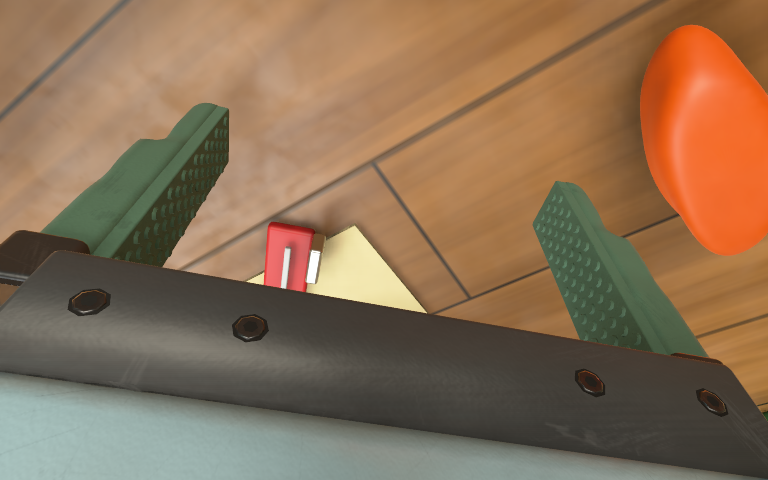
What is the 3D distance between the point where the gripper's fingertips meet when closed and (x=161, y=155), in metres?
0.073

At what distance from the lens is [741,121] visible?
16.7 cm

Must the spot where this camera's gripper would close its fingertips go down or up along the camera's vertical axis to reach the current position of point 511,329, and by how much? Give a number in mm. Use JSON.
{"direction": "down", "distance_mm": 38}

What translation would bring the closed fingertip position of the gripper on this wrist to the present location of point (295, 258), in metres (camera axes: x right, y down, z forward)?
(-0.061, 0.036, 0.135)

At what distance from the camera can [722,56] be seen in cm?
16.3

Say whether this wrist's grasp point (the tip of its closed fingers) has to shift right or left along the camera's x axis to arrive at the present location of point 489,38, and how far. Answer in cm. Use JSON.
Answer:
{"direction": "right", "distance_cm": 4.7}

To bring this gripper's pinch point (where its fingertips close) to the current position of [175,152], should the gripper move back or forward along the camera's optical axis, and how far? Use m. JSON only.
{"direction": "back", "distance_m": 0.041}

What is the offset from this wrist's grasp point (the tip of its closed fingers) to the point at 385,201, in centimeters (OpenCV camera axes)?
(-0.2, 0.0, 11.6)

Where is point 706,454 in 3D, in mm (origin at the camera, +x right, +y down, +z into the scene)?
(45, 30, 60)

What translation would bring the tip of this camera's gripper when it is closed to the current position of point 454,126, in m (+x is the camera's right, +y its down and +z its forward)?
(0.035, -0.038, 0.086)

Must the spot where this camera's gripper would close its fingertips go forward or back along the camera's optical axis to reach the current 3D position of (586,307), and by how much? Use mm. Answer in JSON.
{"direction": "back", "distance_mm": 30}

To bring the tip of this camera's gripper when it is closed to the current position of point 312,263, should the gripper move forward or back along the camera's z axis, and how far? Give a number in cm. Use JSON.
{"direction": "forward", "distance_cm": 11.1}

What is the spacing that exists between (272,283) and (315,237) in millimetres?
58

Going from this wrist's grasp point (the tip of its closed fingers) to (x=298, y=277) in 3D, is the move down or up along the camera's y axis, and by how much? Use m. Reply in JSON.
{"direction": "down", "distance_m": 0.049}

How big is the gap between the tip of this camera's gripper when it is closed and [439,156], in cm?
10.4

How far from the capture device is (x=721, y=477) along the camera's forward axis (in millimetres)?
58

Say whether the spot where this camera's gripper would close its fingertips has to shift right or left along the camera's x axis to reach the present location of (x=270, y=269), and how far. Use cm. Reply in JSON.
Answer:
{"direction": "left", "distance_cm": 7.9}

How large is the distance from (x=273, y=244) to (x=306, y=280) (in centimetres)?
3.3

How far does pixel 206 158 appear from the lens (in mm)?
124

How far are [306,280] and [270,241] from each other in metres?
0.035
